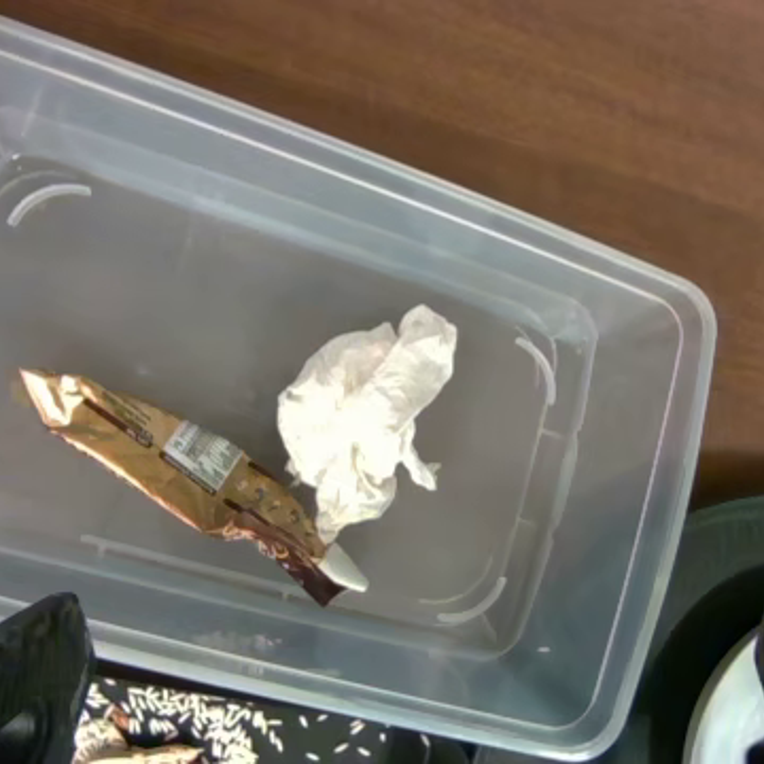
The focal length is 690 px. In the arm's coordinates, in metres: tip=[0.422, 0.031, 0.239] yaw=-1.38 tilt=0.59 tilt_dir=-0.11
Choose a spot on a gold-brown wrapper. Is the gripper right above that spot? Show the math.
Gold-brown wrapper: at (181, 463)
Where the gripper would land: (328, 509)
Error right in the picture ≈ -0.063 m
Error up in the picture ≈ 0.019 m
Picture right, in the arm's axes = (cos(yaw), sin(yaw)) = (cos(-1.38), sin(-1.38)) = (0.190, -0.982)
Picture up, in the arm's axes = (-sin(yaw), cos(yaw)) = (0.982, 0.190)
Move = error right * picture right + error up * picture up = -0.063 * (0.190, -0.982) + 0.019 * (0.982, 0.190) = (0.007, 0.065) m
Goal = tip + move = (0.422, 0.031) + (0.007, 0.065) = (0.429, 0.096) m
Length of the move = sqrt(0.007^2 + 0.065^2) = 0.065 m
Lined up (within 0.02 m)? 0.065 >= 0.02, so no
